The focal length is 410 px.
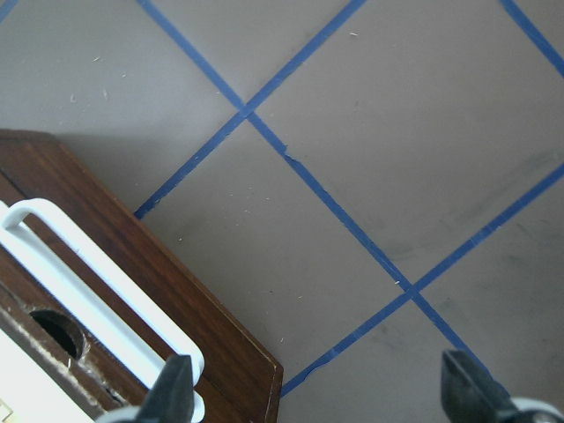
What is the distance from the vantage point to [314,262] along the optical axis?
1.357 ft

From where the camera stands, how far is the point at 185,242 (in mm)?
423

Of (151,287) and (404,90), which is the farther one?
(404,90)

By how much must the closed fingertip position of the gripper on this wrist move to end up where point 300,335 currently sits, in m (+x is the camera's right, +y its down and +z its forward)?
(0.005, 0.070, 0.266)

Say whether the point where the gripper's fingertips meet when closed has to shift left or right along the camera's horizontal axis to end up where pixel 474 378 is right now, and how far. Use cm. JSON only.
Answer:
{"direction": "right", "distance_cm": 4.5}

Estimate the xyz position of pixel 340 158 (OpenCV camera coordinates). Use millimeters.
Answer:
(55, -53, 396)

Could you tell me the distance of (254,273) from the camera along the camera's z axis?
421 millimetres

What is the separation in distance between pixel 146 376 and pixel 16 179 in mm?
182

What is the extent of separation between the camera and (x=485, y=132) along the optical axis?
38.0cm

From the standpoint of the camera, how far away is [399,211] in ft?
1.307

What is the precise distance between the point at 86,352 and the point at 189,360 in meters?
0.140

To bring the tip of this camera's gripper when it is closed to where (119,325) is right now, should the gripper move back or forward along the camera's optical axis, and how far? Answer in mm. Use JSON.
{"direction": "forward", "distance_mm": 115}

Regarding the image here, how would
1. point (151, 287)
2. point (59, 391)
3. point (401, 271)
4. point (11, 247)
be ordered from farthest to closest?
point (401, 271)
point (151, 287)
point (11, 247)
point (59, 391)

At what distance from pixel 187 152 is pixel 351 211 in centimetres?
17.3

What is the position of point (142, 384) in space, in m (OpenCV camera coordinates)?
(-0.091, 0.110, 0.263)

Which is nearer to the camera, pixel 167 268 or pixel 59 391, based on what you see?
pixel 59 391

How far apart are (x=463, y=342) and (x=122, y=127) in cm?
40.6

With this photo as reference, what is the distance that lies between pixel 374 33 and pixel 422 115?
88 mm

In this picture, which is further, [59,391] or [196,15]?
[196,15]

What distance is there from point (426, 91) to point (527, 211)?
14.9 cm

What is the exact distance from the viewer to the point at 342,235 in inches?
16.02

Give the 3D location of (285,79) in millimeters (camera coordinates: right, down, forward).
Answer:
(2, -127, 390)

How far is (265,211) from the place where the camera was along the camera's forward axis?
410mm

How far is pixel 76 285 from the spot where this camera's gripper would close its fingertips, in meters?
0.189

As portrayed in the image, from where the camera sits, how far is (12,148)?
33.7 cm

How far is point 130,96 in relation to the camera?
1.330 feet

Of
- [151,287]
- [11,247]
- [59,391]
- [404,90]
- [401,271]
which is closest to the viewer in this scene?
[59,391]
